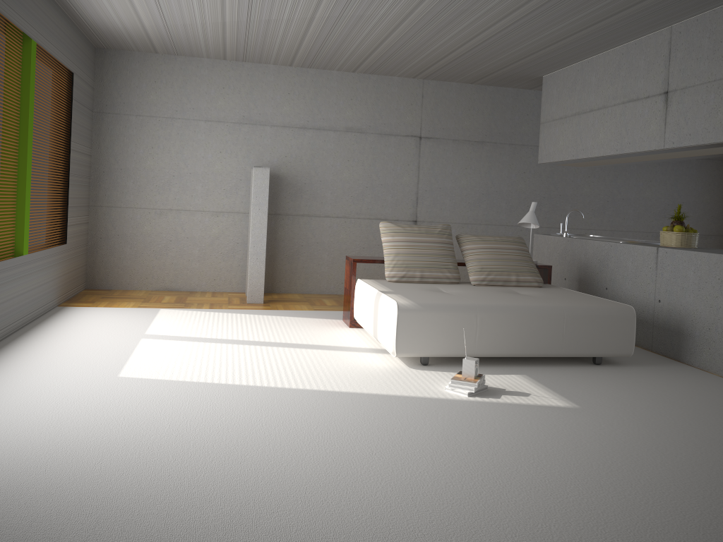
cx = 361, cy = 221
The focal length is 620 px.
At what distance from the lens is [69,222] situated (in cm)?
716

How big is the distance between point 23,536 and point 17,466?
2.17 ft

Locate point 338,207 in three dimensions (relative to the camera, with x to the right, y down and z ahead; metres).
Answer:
(-0.32, -0.20, 8.81)

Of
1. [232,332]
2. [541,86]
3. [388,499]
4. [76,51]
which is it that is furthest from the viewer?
[541,86]

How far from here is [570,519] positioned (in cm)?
260

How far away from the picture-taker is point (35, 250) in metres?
6.70

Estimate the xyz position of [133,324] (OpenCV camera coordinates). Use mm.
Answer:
(-2217, 1005, 6078)

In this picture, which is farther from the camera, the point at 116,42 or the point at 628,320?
the point at 116,42

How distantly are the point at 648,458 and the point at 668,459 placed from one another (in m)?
0.11

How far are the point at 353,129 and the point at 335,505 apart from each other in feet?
22.0

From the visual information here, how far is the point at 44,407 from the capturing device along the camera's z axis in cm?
361

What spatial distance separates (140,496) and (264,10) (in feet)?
15.7

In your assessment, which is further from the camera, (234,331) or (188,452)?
(234,331)

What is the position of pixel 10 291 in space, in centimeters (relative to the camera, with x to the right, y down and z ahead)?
(-298, 60, 529)

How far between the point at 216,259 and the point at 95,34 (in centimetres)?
317

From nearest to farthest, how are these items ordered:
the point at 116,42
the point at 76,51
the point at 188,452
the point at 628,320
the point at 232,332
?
the point at 188,452
the point at 628,320
the point at 232,332
the point at 76,51
the point at 116,42

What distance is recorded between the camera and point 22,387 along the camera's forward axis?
395 cm

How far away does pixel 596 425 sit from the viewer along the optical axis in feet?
12.5

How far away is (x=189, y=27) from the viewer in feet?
22.6

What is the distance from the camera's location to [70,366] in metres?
4.49

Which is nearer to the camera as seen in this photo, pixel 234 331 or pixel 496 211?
pixel 234 331

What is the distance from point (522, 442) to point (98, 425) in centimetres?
232

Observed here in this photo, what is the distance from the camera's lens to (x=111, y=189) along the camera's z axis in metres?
8.18
